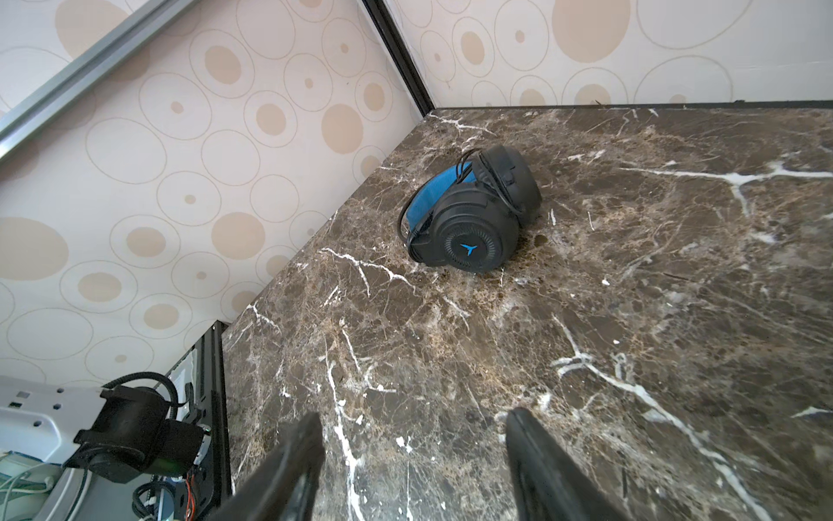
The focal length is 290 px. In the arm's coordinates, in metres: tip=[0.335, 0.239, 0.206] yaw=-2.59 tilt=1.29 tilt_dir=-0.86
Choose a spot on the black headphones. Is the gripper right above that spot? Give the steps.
Black headphones: at (470, 210)
Going straight down, the gripper lands at: (542, 501)
Gap right in the picture ≈ 0.013 m (measured parallel to the ground, though from here the point appears left of the landing spot)
Gap up in the picture ≈ 0.212 m
Picture right, in the arm's axes = (cos(yaw), sin(yaw)) = (cos(-2.59), sin(-2.59)) = (-0.852, -0.524)
Picture up, in the arm's axes = (-sin(yaw), cos(yaw)) = (0.524, -0.852)
Move = gap right * picture right + gap up * picture up = 0.013 * (-0.852, -0.524) + 0.212 * (0.524, -0.852) = (0.100, -0.187) m
Target = tip + move = (0.335, 0.239) + (0.100, -0.187) = (0.435, 0.052) m
Length of the move = sqrt(0.100^2 + (-0.187)^2) = 0.212 m
Lined up (within 0.02 m)? 0.212 >= 0.02, so no
